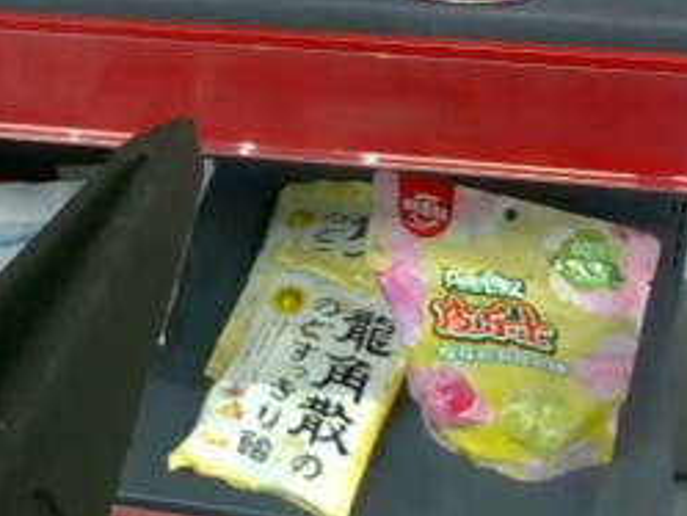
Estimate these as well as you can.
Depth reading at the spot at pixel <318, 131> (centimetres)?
The depth is 27.7 cm.
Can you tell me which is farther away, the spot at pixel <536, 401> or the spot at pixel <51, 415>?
The spot at pixel <536, 401>, it's more distant.
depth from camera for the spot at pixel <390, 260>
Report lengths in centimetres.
About 54.9 cm.
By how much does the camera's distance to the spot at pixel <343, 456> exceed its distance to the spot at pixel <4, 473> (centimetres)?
By about 54.5 cm.
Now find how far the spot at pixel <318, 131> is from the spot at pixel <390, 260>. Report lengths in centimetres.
About 27.7 cm apart.
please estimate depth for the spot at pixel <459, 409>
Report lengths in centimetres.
58.4 cm, roughly.
